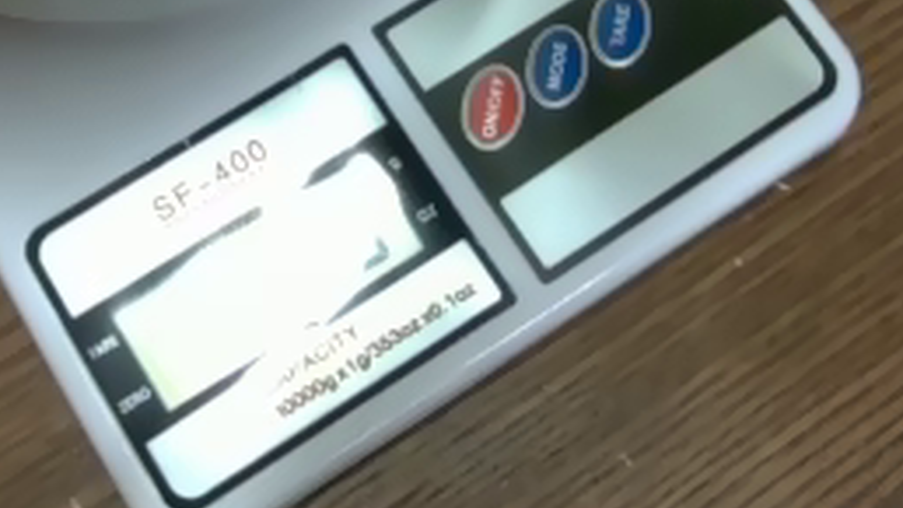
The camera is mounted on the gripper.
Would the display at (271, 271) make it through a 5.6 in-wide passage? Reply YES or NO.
YES
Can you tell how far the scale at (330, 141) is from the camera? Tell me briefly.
It's 8.1 in away.
